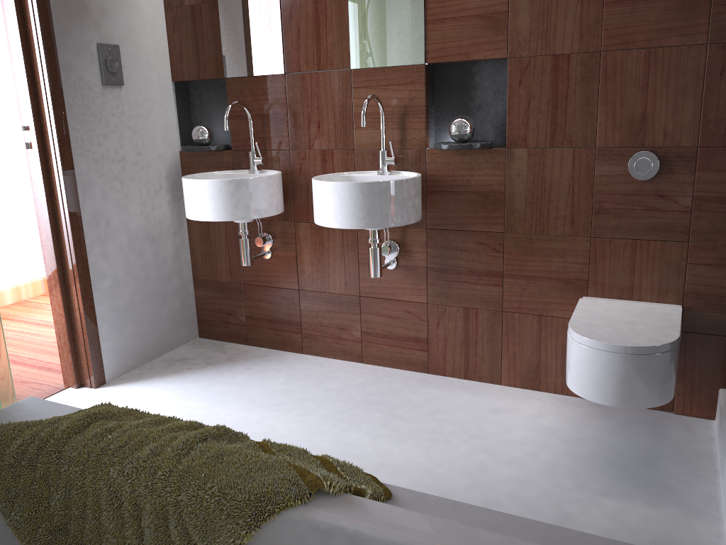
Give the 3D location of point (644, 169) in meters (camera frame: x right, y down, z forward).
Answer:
(0.94, -0.34, 2.11)

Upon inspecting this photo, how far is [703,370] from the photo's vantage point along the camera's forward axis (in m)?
2.20

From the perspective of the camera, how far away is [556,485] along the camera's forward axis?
1.88 meters

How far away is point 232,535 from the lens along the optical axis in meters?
1.02

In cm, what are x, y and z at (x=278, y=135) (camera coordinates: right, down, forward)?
(-37, -60, 276)

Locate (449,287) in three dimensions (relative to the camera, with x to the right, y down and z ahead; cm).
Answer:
(35, 6, 257)

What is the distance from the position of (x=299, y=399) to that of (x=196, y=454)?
139cm

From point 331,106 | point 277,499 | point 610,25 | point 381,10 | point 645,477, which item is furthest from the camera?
point 331,106

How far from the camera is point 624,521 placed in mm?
1712

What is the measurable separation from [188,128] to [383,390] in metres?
1.59

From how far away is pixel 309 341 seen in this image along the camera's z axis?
9.67 feet

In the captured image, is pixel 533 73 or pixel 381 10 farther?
pixel 381 10

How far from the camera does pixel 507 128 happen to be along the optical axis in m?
2.32

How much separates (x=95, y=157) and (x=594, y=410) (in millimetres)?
2210

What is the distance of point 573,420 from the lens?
7.44 feet

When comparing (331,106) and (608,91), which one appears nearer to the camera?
(608,91)

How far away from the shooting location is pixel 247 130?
9.26 ft

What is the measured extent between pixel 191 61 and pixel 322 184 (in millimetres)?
1090

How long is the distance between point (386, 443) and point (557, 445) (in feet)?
1.88

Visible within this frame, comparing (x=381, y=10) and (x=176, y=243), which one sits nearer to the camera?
(x=381, y=10)

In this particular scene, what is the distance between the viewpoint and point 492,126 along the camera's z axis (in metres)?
2.45

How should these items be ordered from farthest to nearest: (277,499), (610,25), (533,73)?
(533,73) → (610,25) → (277,499)

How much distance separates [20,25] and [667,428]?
9.04 feet
